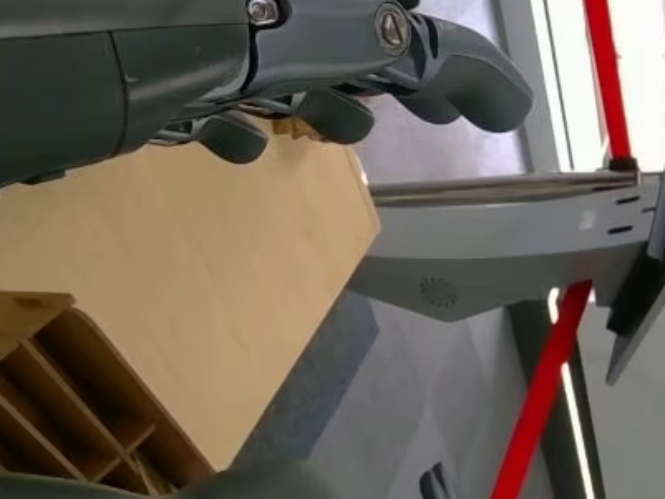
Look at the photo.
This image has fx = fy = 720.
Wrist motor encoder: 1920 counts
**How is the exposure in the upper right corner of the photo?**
Very bright, overexposed

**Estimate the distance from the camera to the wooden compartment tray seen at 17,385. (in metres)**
0.37 meters

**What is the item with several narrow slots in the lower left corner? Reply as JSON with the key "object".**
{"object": "wooden compartment tray"}

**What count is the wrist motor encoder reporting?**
1920 counts

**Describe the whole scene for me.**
A dark robotic hand reaches in from the top left, over a light wooden surface with a divided wooden organizer at its lower left. To the right is a large grey piece of equipment, with red strips above and below it. The floor behind is grey, and there are bright areas along the right side.

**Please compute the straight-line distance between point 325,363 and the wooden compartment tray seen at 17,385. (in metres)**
1.53 meters

